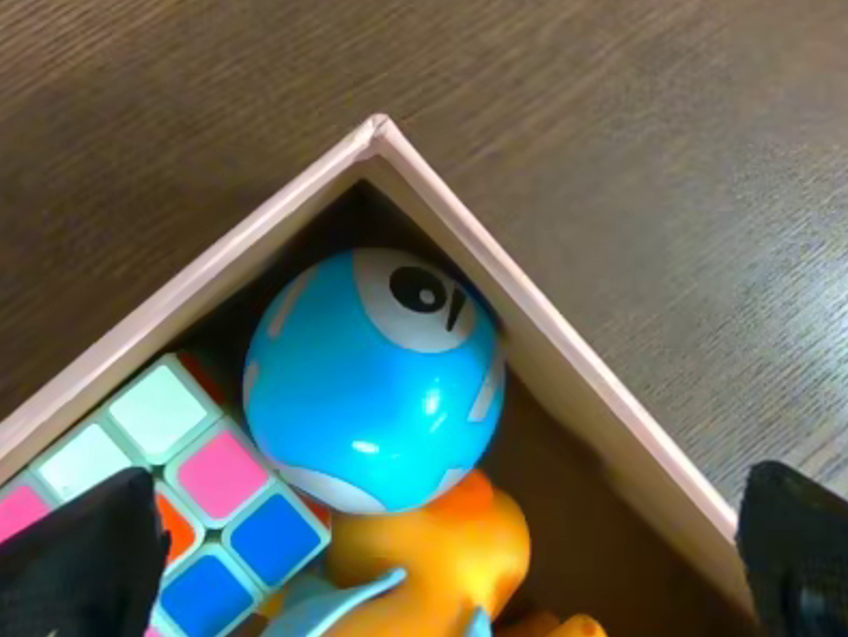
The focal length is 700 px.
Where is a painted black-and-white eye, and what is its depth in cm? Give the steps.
Location: (412, 304)
Endpoints: (356, 276), (470, 333)
Size in pixels = sqrt((470 - 356)^2 + (333 - 276)^2) = 127 px
Actual size ≈ 2.7 cm
Depth = focal length * actual size / size in pixels = 700 * 2.7 / 127 = 14.9 cm
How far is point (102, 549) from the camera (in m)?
0.080
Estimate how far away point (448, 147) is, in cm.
22.6
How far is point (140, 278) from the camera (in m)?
0.208
